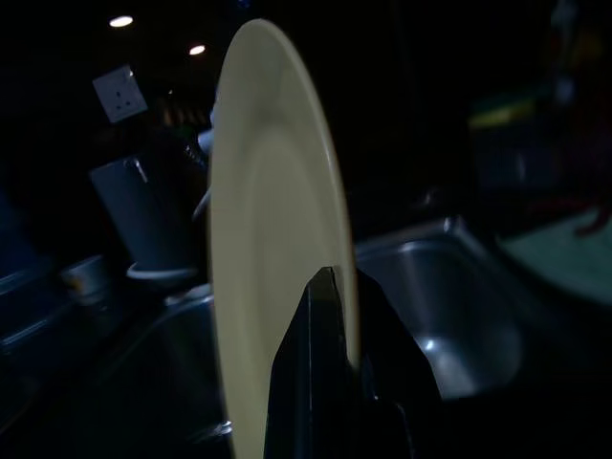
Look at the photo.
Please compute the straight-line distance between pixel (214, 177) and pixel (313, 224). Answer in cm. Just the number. 9.7
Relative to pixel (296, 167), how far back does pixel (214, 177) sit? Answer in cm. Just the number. 6.7
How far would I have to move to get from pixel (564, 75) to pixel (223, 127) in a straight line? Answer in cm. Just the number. 55.3
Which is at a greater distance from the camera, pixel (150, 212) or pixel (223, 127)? pixel (150, 212)
